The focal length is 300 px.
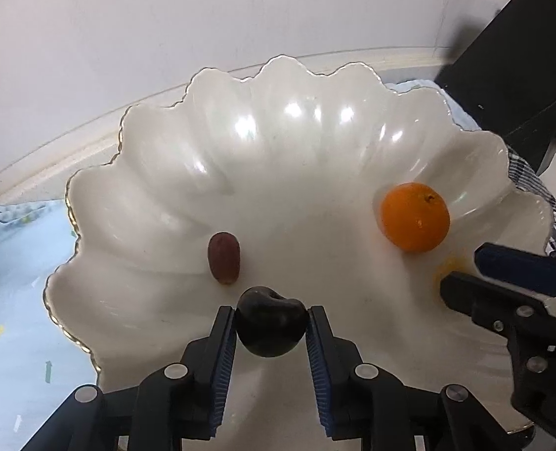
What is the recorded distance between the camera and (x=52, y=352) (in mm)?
146

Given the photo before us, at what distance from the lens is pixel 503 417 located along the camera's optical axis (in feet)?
0.407

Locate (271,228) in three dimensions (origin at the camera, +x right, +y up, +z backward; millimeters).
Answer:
(-5, -2, -200)

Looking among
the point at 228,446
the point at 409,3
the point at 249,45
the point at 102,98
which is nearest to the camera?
the point at 228,446

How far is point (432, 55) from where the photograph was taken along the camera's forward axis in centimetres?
31.3

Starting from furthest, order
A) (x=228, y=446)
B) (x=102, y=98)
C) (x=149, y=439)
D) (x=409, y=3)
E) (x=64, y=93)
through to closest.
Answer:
1. (x=409, y=3)
2. (x=102, y=98)
3. (x=64, y=93)
4. (x=228, y=446)
5. (x=149, y=439)

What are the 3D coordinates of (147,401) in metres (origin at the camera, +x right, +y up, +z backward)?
(-0.031, -0.041, -0.058)

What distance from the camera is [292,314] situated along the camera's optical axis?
113 mm

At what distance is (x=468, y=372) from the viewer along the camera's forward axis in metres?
0.142

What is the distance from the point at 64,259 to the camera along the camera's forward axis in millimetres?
182

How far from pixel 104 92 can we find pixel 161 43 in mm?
54

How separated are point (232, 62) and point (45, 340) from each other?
25.0 cm

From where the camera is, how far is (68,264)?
0.116m

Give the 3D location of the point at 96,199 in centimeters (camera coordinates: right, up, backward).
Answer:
(-9.9, 1.5, -14.5)

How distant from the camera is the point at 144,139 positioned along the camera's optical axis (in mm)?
176

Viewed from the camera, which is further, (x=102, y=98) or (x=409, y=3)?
(x=409, y=3)

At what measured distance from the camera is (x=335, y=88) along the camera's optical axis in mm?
223

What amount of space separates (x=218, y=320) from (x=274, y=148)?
155 millimetres

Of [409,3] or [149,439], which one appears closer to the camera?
[149,439]

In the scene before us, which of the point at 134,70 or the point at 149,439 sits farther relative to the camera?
the point at 134,70

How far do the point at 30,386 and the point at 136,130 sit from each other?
18.7 centimetres

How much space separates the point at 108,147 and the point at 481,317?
0.256 meters

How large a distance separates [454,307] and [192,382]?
0.394 ft
